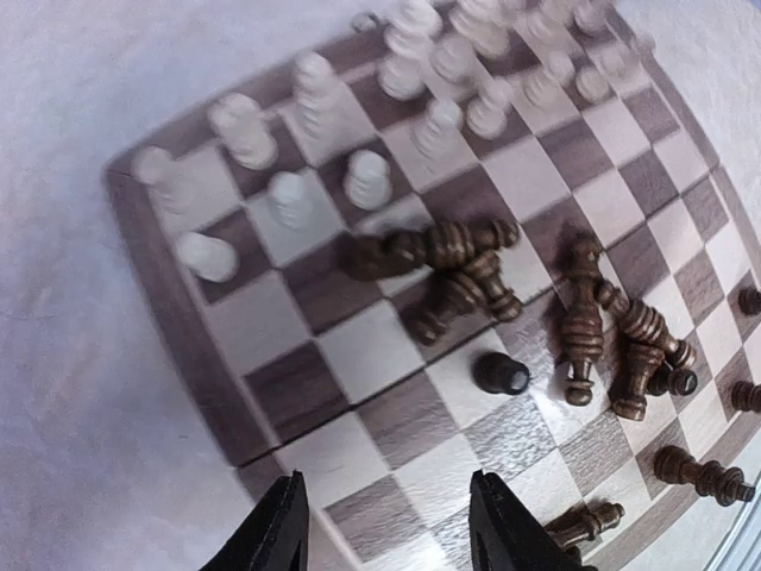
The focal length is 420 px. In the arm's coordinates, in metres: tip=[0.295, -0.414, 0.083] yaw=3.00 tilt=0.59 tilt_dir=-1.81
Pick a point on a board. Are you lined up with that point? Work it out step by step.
Board: at (307, 377)
Spot straight below the gripper: (377, 443)
Gap right in the picture: about -0.025 m
Gap up in the picture: about 0.026 m
Picture right, in the arm's axes = (cos(yaw), sin(yaw)) = (cos(3.00), sin(3.00)) = (-0.990, 0.141)
Picture up, in the arm's axes = (-sin(yaw), cos(yaw)) = (-0.141, -0.990)
Move = gap right * picture right + gap up * picture up = -0.025 * (-0.990, 0.141) + 0.026 * (-0.141, -0.990) = (0.021, -0.029) m
Target = tip + move = (0.295, -0.414) + (0.021, -0.029) = (0.316, -0.443) m
Distance to move = sqrt(0.021^2 + (-0.029)^2) = 0.036 m
Lined up (within 0.02 m)? 0.036 >= 0.02, so no
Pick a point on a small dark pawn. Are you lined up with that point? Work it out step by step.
Small dark pawn: at (746, 296)
Spot straight below the gripper: (377, 443)
Gap right in the picture: about 0.195 m
Gap up in the picture: about 0.050 m
Picture right, in the arm's axes = (cos(yaw), sin(yaw)) = (cos(3.00), sin(3.00)) = (-0.990, 0.141)
Picture up, in the arm's axes = (-sin(yaw), cos(yaw)) = (-0.141, -0.990)
Move = gap right * picture right + gap up * picture up = 0.195 * (-0.990, 0.141) + 0.050 * (-0.141, -0.990) = (-0.200, -0.022) m
Target = tip + move = (0.295, -0.414) + (-0.200, -0.022) = (0.095, -0.436) m
Distance to move = sqrt((-0.200)^2 + (-0.022)^2) = 0.201 m
Lined up (within 0.02 m)? 0.201 >= 0.02, so no
